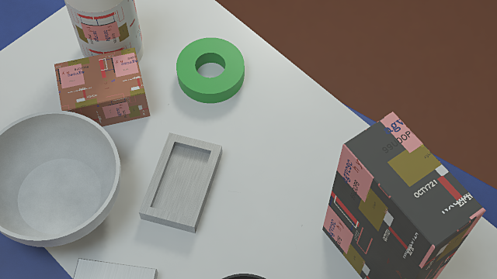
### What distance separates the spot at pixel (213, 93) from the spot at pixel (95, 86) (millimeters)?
118 mm.

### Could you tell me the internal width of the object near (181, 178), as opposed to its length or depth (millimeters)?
38 mm.

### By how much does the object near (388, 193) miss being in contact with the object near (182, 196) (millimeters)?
115 mm.

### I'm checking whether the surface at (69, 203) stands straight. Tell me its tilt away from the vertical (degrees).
90°.

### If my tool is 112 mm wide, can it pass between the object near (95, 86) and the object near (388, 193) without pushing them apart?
Yes.

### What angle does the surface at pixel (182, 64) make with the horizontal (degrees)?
0°.

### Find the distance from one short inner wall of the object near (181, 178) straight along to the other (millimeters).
73 mm.

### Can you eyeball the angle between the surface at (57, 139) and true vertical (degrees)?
34°.

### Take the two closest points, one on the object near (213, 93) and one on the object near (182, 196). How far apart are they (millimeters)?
52 mm.

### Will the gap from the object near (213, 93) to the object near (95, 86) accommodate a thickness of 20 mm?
Yes.

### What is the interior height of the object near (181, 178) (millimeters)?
8 mm.

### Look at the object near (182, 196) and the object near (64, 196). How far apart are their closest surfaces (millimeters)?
25 mm.

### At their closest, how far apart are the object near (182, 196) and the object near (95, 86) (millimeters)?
36 mm.

